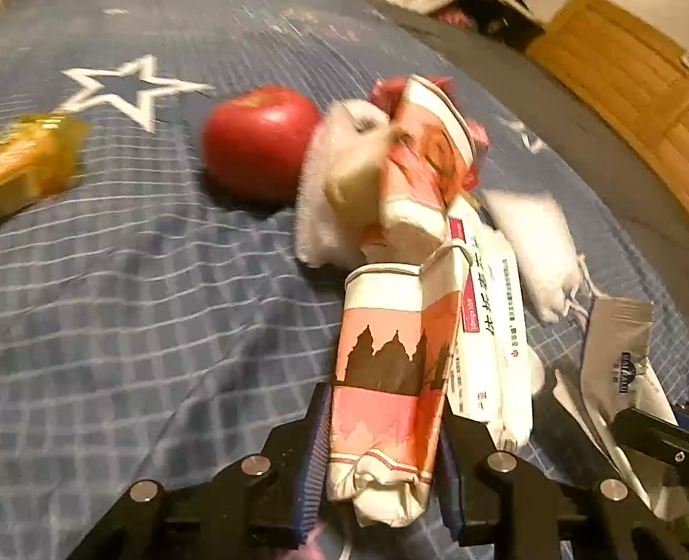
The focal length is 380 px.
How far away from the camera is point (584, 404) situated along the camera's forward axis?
16.1 cm

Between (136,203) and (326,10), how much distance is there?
0.690 meters

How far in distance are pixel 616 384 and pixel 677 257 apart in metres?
0.672

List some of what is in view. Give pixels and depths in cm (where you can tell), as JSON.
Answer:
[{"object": "red apple", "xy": [260, 143], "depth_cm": 18.2}, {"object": "yellow snack packet", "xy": [3, 174]}, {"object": "blue checked bedspread", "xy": [70, 327], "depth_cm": 11.9}, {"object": "white printed box", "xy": [490, 340], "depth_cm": 14.5}, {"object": "wooden headboard", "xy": [682, 143], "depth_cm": 88.3}]

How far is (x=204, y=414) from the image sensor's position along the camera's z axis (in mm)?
123

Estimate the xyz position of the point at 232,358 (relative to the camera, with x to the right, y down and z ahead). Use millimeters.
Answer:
(-44, 30, 141)

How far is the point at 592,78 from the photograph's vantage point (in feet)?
3.840

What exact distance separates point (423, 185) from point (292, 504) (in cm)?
11.3

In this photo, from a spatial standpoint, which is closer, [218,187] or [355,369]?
[355,369]

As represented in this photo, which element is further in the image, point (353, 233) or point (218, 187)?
point (218, 187)

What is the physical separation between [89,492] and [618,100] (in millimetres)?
1740

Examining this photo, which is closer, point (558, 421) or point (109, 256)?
point (109, 256)

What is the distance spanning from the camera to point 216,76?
0.292m

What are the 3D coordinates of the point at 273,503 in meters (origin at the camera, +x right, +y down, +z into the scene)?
(-0.016, 0.046, 0.067)

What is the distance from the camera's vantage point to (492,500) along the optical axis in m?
0.065

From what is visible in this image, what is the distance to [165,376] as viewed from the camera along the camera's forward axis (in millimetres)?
125

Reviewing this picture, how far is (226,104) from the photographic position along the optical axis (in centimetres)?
18.8

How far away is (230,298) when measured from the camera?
0.156 meters
